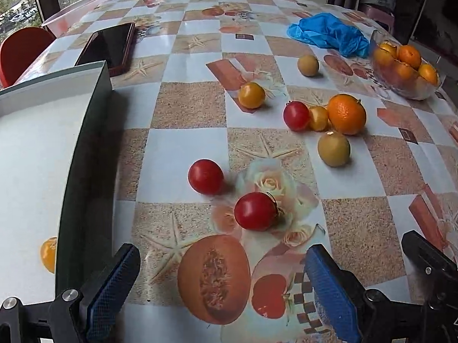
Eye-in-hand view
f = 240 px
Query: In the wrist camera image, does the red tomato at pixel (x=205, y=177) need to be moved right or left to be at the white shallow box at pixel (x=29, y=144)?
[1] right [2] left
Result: 2
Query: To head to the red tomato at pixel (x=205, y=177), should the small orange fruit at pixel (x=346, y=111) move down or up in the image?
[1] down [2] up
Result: 1
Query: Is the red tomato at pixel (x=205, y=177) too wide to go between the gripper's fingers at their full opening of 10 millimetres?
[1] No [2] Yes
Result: 2
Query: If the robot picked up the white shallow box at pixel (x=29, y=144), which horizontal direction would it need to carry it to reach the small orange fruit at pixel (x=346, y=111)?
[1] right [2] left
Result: 1
